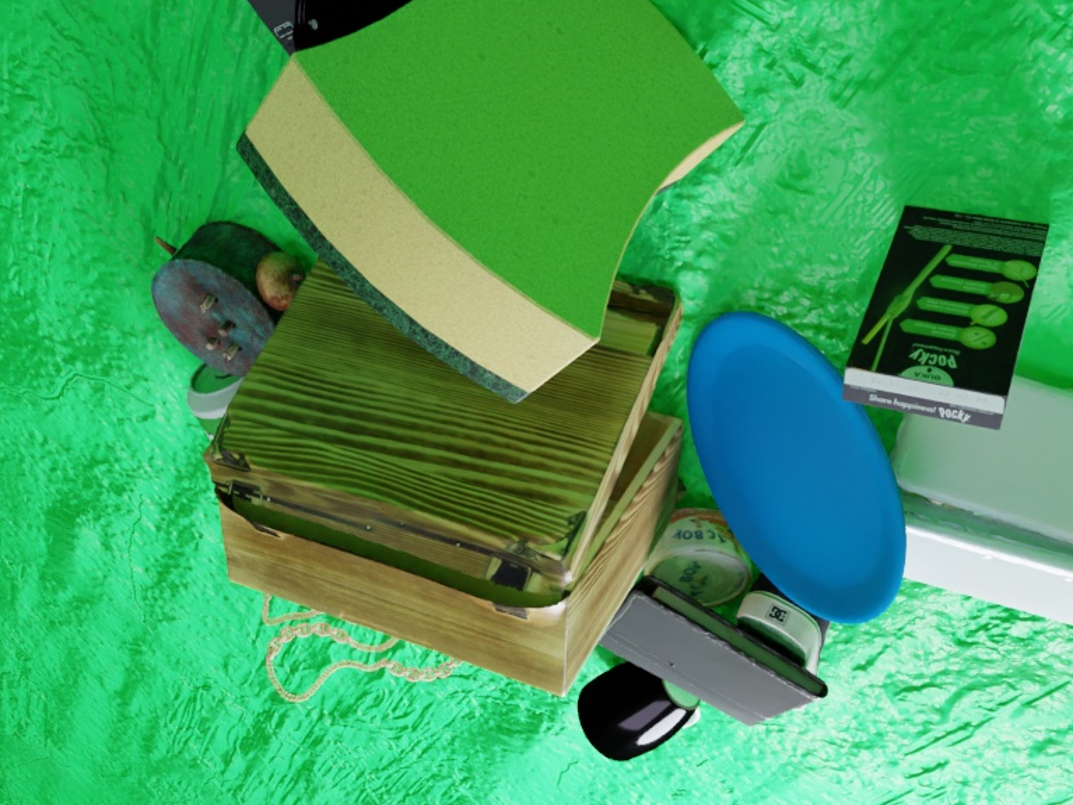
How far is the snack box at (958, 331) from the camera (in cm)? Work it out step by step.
Edge pixels: (969, 214), (919, 415)
Real span: about 11.5 cm
Span in pixels = sqrt((969 - 919)^2 + (415 - 214)^2) = 207 px
Focal length: about 1280 px
Depth = focal length * real span / span in pixels = 1280 * 11.5 / 207 = 71.1 cm
